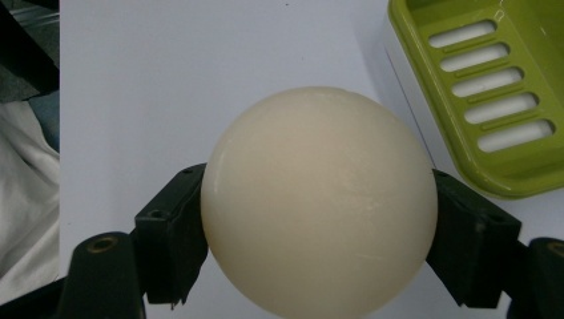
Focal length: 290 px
How long would a straight line from pixel (562, 132) to pixel (538, 162) be in m?
0.024 m
Could you estimate how far pixel (547, 262) is from the camera in m?
0.057 m
Guess how far pixel (538, 162) is from the lens. Measure in m.
0.149 m
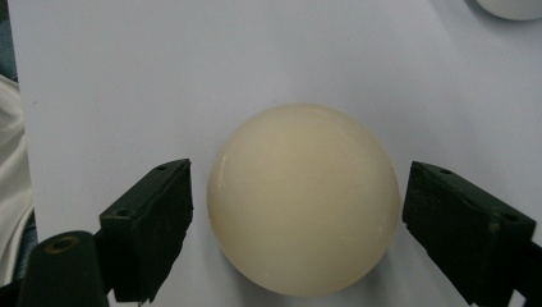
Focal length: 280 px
How long would a straight line from pixel (61, 196) to pixel (368, 177) be in m?
0.133 m
Could you estimate how far pixel (61, 196) is from the camera in m?
0.126 m
Guess how far pixel (197, 287) is from the lens. Measure in m.
0.116 m
